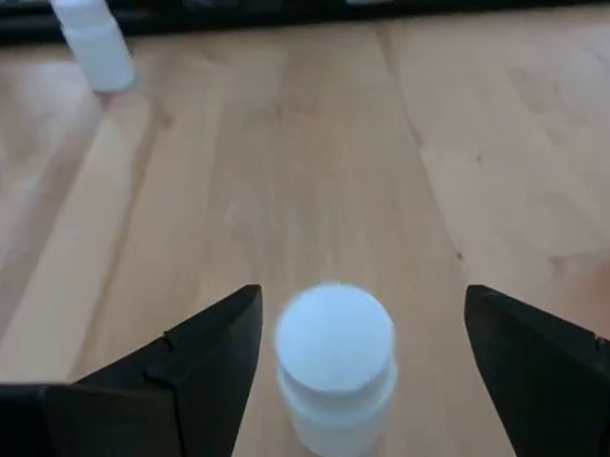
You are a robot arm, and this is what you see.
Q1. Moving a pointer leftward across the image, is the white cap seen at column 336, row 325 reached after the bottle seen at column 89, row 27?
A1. no

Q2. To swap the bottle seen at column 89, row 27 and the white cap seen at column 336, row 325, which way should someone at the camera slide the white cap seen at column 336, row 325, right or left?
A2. left

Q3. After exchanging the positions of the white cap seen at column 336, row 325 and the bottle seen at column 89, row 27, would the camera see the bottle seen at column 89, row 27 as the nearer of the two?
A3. yes

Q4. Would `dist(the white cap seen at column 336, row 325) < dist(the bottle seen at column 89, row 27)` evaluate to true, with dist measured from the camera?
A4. yes

